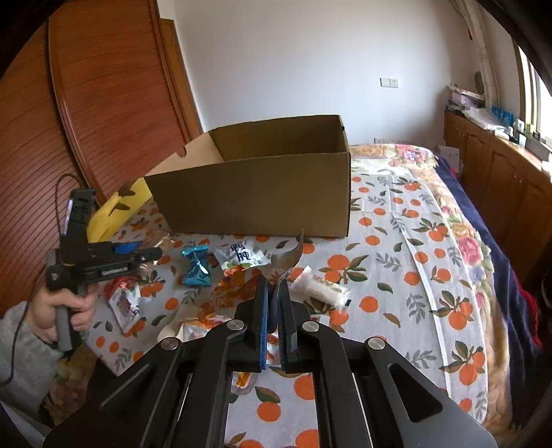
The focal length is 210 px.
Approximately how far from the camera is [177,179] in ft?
0.910

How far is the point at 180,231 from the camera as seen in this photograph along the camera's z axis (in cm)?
36.4

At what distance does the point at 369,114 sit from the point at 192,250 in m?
2.015

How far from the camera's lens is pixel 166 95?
37.38 inches

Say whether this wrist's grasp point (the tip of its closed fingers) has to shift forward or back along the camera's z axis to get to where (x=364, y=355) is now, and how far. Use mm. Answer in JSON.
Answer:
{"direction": "back", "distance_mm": 67}

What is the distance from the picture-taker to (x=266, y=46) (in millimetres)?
1430

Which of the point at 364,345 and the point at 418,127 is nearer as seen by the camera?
the point at 364,345

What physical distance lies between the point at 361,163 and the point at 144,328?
3.764 feet

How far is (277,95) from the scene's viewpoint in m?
1.755

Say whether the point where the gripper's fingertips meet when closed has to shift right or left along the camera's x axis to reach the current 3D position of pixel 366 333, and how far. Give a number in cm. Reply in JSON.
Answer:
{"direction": "right", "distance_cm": 9.4}

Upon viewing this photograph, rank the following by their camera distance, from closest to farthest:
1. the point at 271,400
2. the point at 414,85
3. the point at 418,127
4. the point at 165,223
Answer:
the point at 271,400 < the point at 165,223 < the point at 414,85 < the point at 418,127

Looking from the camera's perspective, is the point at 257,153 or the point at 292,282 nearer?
the point at 292,282

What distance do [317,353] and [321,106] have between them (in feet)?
6.846

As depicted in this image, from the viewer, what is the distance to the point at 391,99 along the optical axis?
1.451 m

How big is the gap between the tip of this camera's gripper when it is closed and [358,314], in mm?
124

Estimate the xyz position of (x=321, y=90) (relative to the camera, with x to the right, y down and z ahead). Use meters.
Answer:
(0.461, -1.266, 1.619)

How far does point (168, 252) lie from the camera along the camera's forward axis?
332 millimetres

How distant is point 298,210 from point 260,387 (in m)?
0.210

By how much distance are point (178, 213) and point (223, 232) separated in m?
0.084

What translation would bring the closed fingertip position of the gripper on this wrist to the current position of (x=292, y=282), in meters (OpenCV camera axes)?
(0.024, 0.028, 0.116)

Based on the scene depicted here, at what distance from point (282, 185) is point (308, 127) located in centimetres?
22.6

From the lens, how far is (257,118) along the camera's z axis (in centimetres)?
196.4

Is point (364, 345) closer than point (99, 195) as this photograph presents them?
Yes

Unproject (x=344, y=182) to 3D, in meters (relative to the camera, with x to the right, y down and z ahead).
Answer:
(0.084, -0.052, 0.228)

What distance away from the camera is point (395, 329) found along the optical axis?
170 millimetres

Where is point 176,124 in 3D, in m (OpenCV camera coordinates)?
(-0.566, -0.626, 1.076)

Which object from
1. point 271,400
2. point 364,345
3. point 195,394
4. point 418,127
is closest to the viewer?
point 195,394
